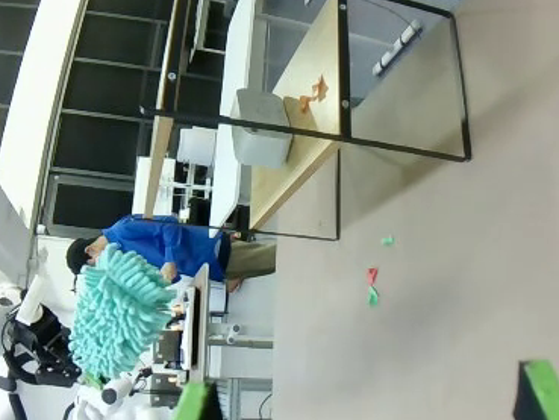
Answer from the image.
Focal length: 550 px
From where the camera sits, does the surface at (509, 46) lie nearer than the surface at (247, 159)?
a. Yes
b. No
a
how much further back is the surface at (46, 188) compared to the surface at (426, 131)
a. 2955 mm
b. 2002 mm
c. 6439 mm
d. 4362 mm
d
From where the camera sits, does the surface at (306, 328) lie nearer than the surface at (503, 372)?
a. No
b. Yes
a
What's the depth to the surface at (109, 8)?
a. 5538 mm
b. 11365 mm
a
Say how far the surface at (247, 159) is from the surface at (306, 328).
a. 289 mm
b. 467 mm
b
What's the straight distance from the surface at (503, 372) over to the surface at (426, 131)?
a. 225 mm
b. 341 mm
b
